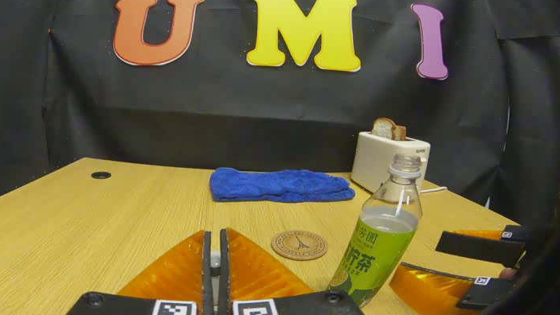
How far does the camera sit from the point at (127, 106)? -> 0.667 meters
Determine whether the point at (5, 91) is positioned farther from the camera than the point at (20, 222). Return a boolean. -> true
Depth to the point at (239, 249), please. -> 0.129 meters
